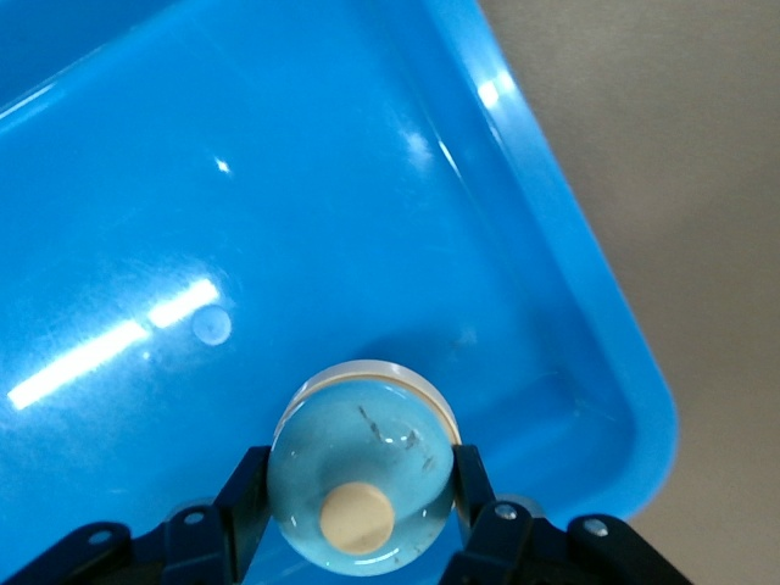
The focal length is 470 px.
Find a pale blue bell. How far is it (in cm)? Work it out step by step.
Position in the image: (366, 439)
Opposite edges: (268, 469), (453, 466)
Apparent size = sqrt((453 - 268)**2 + (469 - 466)**2) = 185 px
Real size ~ 5.5 cm
Depth = focal length * real size / apparent size = 470 * 5.5 / 185 = 14.0 cm
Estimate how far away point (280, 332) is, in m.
0.19
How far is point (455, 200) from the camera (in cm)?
18.1
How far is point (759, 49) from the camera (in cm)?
17.7
